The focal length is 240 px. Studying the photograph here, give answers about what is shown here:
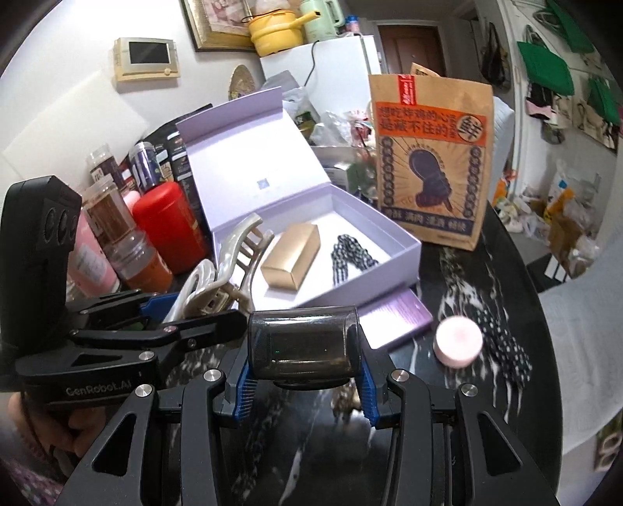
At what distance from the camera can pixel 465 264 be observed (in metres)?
0.275

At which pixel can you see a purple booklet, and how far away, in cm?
(397,315), 23.1 cm

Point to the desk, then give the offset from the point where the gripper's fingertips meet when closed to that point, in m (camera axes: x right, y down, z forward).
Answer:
[506, 280], offset (0.264, -0.018, 0.107)

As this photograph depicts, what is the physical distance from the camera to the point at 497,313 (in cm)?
20.9

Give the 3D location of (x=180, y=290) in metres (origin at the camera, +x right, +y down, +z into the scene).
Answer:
(-0.218, 0.042, 0.371)

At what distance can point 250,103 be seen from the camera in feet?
1.292

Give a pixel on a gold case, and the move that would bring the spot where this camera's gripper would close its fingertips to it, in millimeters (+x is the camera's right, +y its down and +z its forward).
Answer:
(292, 256), offset (-19, -48, 172)

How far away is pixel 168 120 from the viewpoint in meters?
0.515

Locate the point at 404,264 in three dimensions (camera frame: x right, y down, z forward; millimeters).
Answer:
(107, -1, 249)

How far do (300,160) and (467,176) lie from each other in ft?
0.936

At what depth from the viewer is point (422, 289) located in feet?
0.877

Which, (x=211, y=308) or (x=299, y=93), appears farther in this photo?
(x=299, y=93)

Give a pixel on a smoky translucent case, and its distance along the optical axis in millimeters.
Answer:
(304,343), 85 millimeters

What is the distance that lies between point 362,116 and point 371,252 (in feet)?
2.301

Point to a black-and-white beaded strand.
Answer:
(351, 256)

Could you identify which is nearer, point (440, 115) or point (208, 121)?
point (440, 115)

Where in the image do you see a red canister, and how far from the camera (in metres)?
(168, 229), 0.347 metres

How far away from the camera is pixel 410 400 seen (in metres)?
0.062

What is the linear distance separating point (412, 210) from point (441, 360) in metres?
0.203

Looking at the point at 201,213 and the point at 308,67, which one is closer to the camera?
the point at 201,213

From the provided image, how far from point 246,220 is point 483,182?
0.901ft

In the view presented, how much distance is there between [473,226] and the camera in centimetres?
26.6

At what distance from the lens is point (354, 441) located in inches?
6.39
